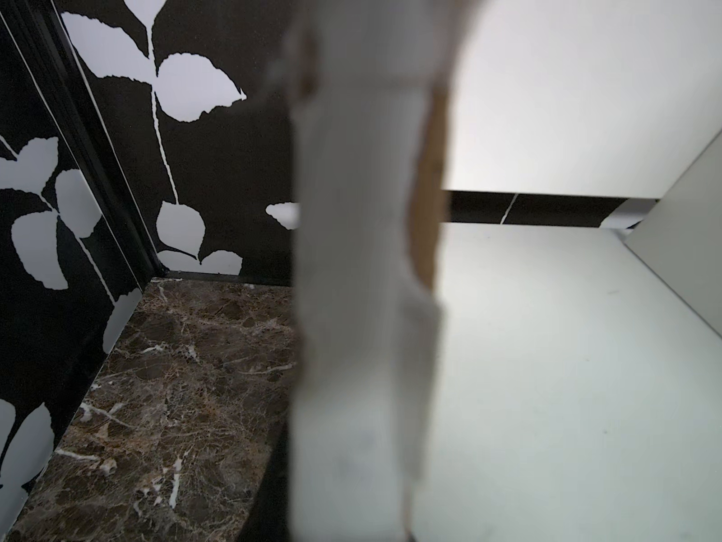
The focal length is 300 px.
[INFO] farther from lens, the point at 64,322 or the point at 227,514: the point at 64,322
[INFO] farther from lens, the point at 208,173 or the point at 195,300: the point at 195,300
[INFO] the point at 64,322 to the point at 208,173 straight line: 234 millimetres
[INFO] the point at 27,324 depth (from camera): 271 millimetres
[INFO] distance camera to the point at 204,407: 329 millimetres
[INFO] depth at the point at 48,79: 256 millimetres
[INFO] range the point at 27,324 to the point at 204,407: 195 millimetres
